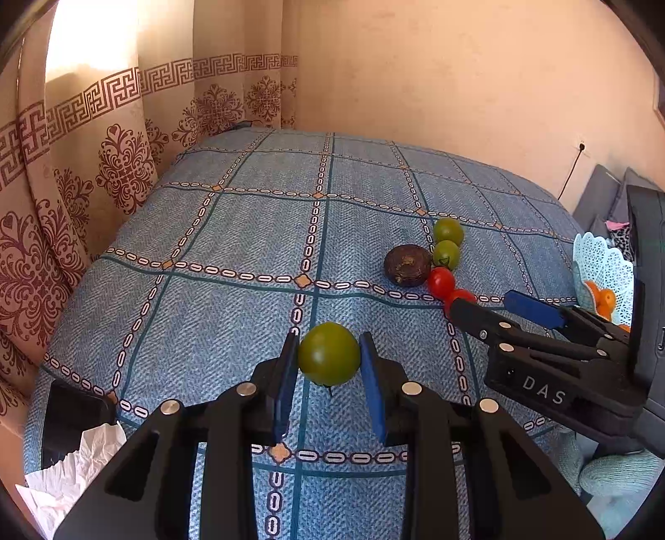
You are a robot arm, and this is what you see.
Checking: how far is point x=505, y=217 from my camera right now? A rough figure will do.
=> It's 13 in away.
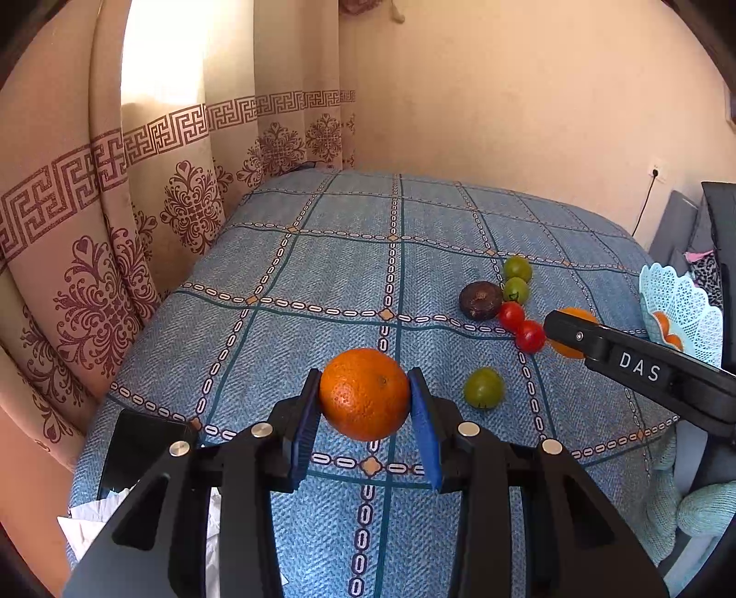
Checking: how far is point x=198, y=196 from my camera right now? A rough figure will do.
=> It's 12 in away.
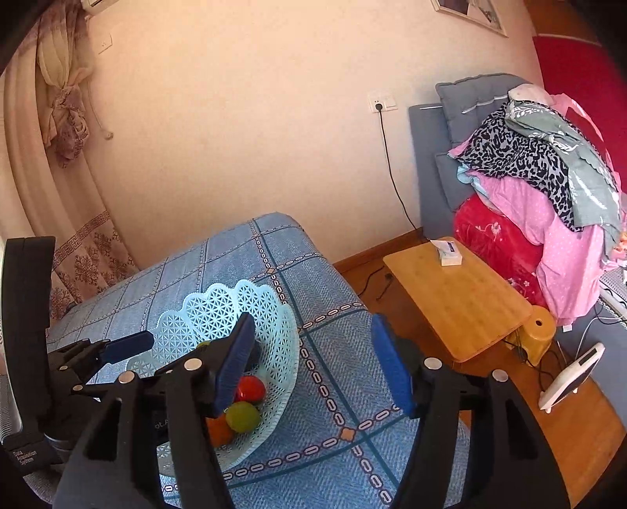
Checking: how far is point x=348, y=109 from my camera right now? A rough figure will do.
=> It's 41 in away.
